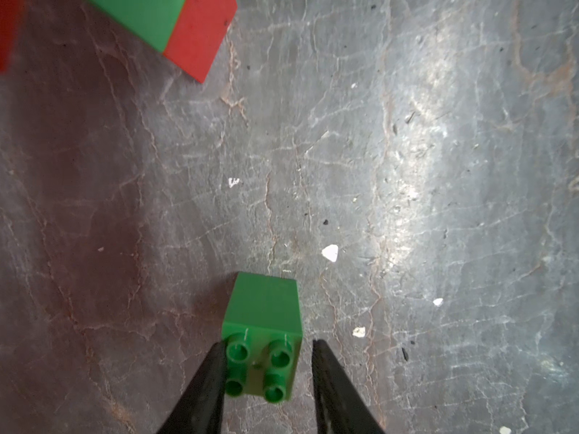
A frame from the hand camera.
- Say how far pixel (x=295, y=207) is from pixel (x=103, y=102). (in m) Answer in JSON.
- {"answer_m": 0.099}
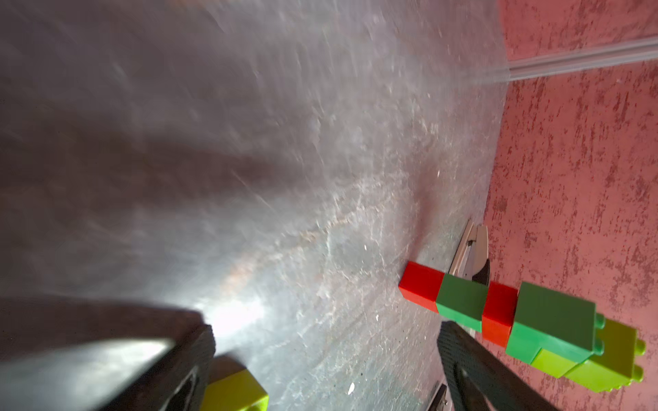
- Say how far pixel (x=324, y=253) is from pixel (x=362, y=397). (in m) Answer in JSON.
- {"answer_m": 0.171}
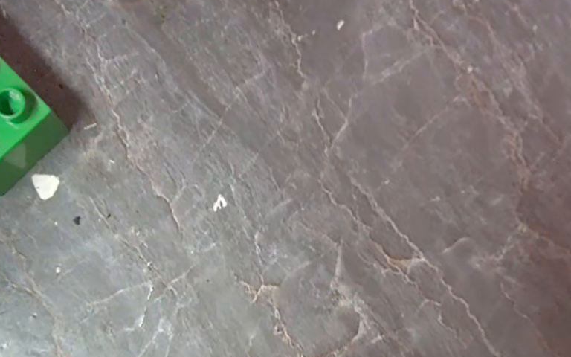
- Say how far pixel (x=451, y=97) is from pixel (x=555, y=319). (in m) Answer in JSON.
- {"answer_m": 0.091}
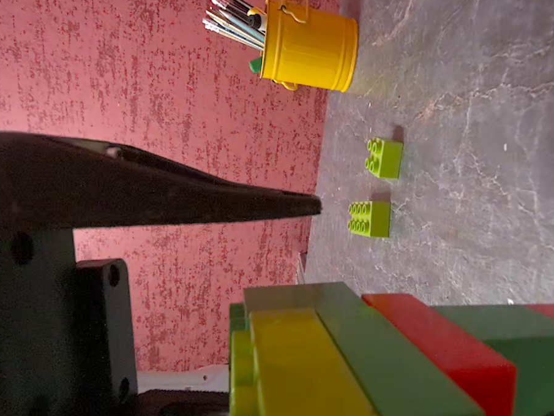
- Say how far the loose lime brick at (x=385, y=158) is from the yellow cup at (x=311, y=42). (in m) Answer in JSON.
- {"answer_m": 0.226}
